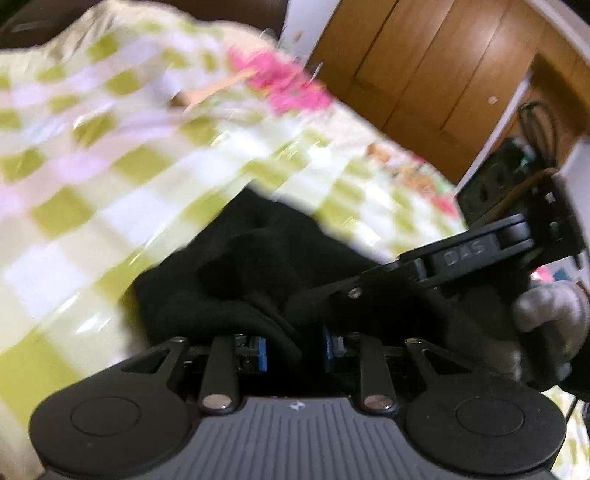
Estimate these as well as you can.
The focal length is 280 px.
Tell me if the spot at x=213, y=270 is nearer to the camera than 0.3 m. Yes.
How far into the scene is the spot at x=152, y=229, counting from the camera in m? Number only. 0.21
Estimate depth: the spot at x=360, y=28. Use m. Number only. 1.68
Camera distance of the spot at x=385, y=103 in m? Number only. 1.96
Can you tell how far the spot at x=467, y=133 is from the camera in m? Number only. 1.85
